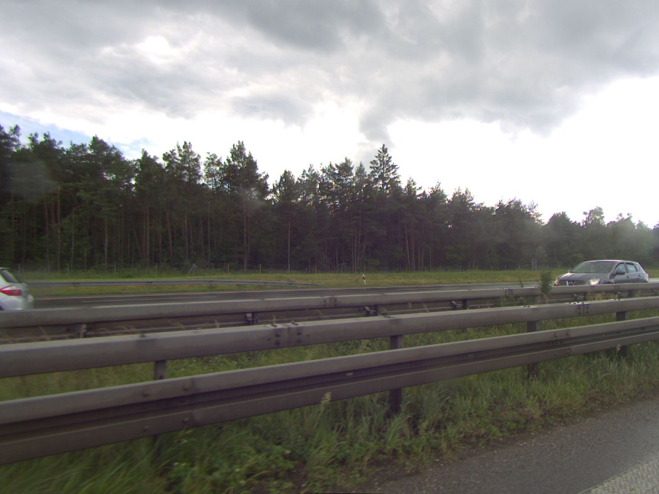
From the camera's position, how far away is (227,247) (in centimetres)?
4994

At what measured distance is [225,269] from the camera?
43818mm

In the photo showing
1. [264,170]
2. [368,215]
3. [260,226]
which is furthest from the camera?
[368,215]

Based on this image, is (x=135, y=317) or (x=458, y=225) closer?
(x=135, y=317)

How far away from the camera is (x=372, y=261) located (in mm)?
57461

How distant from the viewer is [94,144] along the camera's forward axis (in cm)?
4114

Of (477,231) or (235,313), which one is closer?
(235,313)

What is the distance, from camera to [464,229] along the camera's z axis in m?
65.4

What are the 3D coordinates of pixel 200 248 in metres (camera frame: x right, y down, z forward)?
(-15.57, 0.13, 49.61)

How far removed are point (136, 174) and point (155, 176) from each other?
180cm

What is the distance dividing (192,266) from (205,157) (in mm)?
13861

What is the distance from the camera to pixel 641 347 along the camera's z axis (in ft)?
18.4

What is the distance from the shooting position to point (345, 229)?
6146cm

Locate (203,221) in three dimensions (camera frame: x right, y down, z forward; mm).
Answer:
(-17644, -3494, 57475)

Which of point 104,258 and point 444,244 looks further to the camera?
point 444,244

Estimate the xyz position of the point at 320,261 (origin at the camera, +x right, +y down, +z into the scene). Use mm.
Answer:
(-1168, 1750, 52774)

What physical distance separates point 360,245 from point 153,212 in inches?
1224

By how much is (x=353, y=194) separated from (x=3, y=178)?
38.4m

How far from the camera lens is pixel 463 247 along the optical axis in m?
65.3

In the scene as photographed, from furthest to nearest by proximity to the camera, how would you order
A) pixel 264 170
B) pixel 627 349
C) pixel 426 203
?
1. pixel 426 203
2. pixel 264 170
3. pixel 627 349

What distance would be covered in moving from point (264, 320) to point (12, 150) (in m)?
42.3

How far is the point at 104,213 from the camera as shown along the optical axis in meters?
39.0

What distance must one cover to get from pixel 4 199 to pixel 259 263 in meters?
27.7
